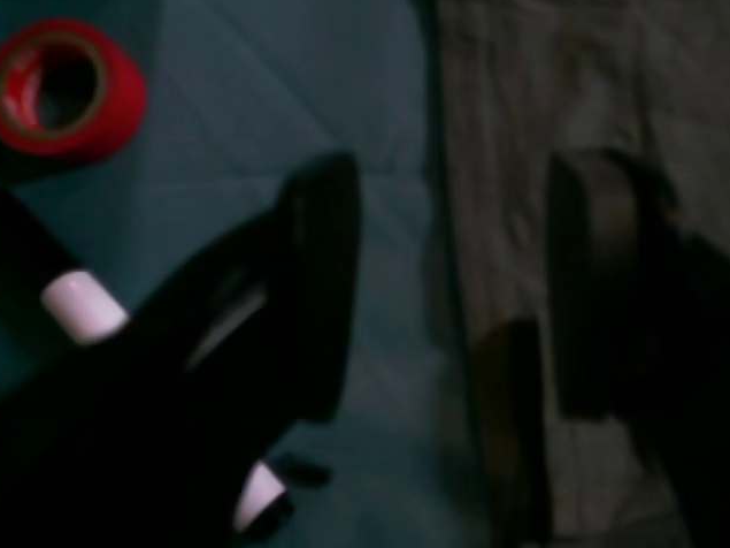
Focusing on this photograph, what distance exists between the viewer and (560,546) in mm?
185

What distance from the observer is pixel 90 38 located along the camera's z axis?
0.23 metres

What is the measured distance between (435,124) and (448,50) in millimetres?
28

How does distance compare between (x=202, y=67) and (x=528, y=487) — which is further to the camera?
(x=202, y=67)

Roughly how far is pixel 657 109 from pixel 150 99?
0.18m

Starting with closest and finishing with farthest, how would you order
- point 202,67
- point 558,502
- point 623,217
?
point 623,217 → point 558,502 → point 202,67

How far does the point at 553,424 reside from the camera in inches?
7.48

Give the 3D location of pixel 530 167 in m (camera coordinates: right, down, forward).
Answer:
(0.056, -0.036, 0.202)

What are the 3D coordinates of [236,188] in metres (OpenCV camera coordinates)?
(-0.043, -0.030, 0.225)

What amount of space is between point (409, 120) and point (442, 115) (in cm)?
1.1

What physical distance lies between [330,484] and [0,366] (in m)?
0.12

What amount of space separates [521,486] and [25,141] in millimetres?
198

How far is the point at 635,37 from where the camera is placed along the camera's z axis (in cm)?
20.0

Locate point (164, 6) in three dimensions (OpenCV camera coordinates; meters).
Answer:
(-0.072, -0.099, 0.242)

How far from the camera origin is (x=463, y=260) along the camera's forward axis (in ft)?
0.67

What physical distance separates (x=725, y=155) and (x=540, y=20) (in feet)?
0.26

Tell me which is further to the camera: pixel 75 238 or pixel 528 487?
pixel 75 238

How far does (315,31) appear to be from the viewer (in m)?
0.23

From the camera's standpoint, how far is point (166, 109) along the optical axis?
23.6 cm

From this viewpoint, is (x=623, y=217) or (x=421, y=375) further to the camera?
(x=421, y=375)

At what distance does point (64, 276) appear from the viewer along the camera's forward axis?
8.62 inches

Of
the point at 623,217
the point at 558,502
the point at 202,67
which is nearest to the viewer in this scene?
the point at 623,217

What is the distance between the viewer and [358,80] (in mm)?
221
